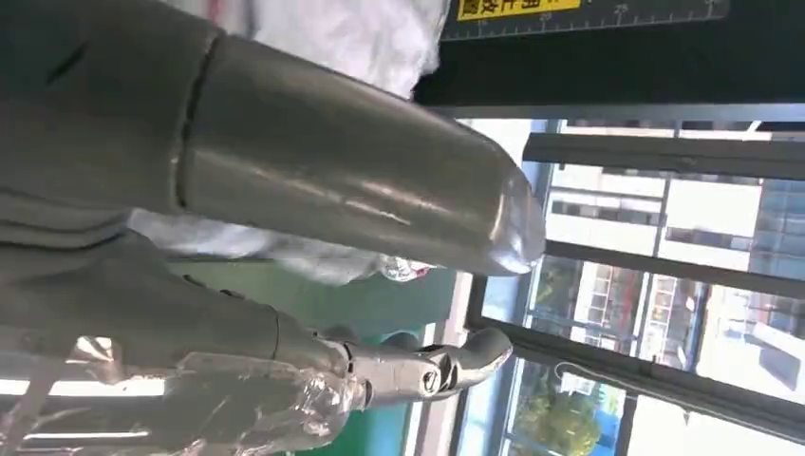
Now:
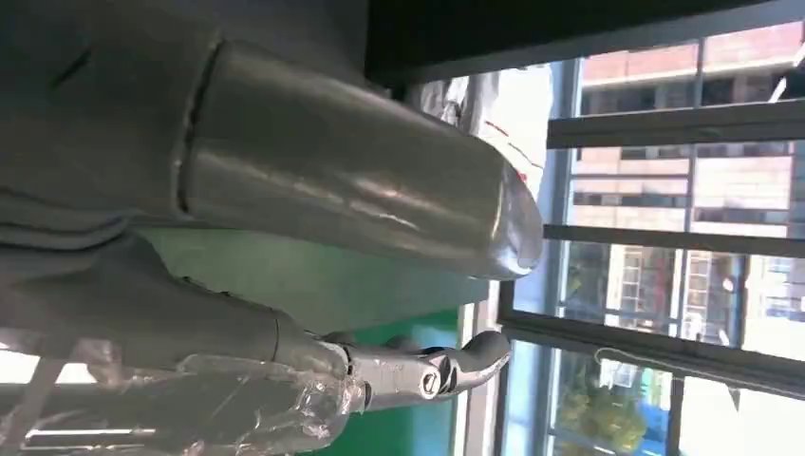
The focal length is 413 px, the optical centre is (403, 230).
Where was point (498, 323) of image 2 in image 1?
[468, 325]
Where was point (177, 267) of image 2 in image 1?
hidden
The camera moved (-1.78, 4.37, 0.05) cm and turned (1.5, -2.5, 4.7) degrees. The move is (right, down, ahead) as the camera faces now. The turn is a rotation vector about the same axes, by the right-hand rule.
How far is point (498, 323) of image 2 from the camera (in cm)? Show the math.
In image 1: (468, 325)
Lens distortion: small
With the camera's turn undone = (468, 325) rotated by (-1.5, 2.5, -4.7) degrees = (495, 331)
Parallax in y = 331 - 323 = 8 px, too small to triangulate
Depth ≈ 230.3 cm
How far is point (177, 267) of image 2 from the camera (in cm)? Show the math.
In image 1: hidden, so can't triangulate
Depth ≈ 29.3 cm
